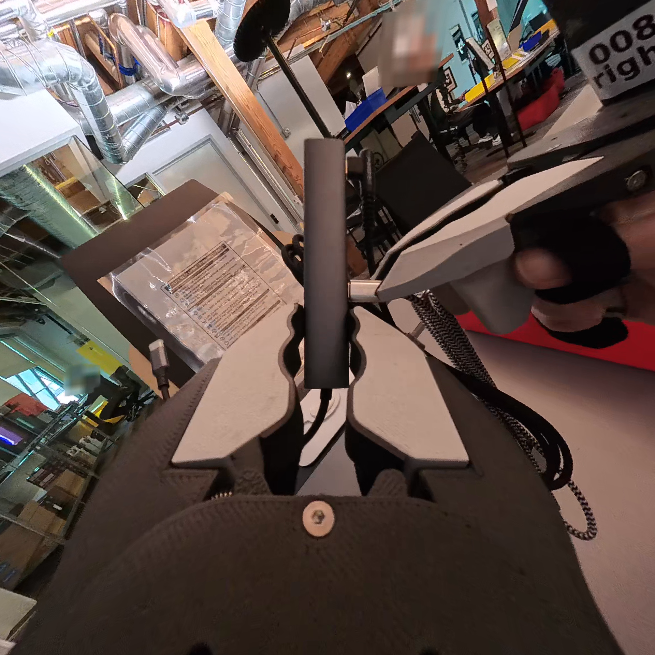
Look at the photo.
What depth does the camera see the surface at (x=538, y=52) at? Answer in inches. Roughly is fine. 120 in
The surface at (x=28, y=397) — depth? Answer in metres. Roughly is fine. 4.00 m
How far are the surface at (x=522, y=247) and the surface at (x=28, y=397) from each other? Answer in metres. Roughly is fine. 5.99 m
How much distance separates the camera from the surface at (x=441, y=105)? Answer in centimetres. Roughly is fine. 370 cm
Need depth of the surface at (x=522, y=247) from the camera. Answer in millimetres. 106 mm
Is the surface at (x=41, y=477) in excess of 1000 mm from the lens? yes
